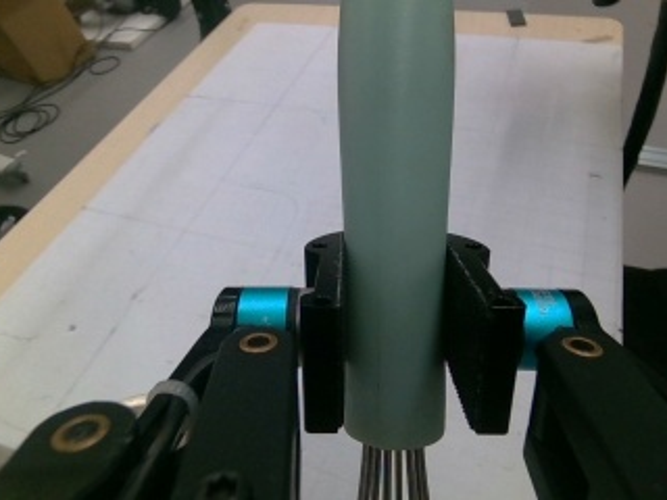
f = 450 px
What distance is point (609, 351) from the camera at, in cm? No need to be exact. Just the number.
7
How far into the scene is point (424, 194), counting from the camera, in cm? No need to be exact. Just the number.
9
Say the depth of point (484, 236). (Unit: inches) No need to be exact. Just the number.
15
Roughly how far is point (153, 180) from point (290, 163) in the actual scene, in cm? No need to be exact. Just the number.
15
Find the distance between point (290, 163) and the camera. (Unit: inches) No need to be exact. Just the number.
19
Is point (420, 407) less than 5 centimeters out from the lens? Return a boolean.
false
